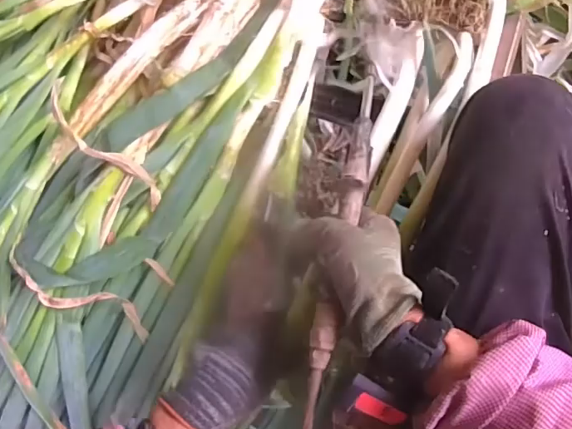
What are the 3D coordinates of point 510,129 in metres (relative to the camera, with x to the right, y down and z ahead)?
(0.167, -0.063, 0.350)

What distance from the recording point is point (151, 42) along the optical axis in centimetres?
53.7

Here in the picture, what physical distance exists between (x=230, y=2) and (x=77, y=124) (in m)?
0.22

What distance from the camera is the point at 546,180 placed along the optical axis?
34.4 cm

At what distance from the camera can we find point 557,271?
1.154 ft

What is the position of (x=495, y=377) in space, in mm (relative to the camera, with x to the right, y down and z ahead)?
(132, 102, 290)

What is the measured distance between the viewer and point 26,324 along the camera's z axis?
513 mm

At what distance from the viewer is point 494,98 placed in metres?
0.36

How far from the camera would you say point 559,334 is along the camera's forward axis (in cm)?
36.1

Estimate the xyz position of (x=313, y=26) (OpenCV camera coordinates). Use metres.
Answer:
(0.033, -0.213, 0.551)

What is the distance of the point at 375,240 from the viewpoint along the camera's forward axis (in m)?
0.38

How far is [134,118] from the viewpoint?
0.52 metres

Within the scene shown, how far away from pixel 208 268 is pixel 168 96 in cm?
19.2

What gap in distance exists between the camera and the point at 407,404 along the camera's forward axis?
1.113 feet
